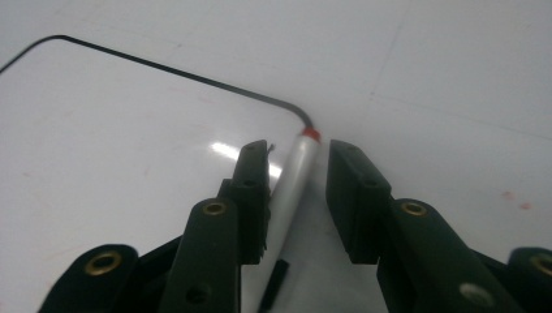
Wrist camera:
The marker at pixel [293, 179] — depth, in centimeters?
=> Approximately 11.0 cm
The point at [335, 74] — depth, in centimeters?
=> Approximately 14.8 cm
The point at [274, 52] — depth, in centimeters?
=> Approximately 16.2 cm
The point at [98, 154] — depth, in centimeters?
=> Approximately 13.6 cm
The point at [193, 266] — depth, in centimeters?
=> Approximately 5.3 cm
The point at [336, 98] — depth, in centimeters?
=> Approximately 14.1 cm
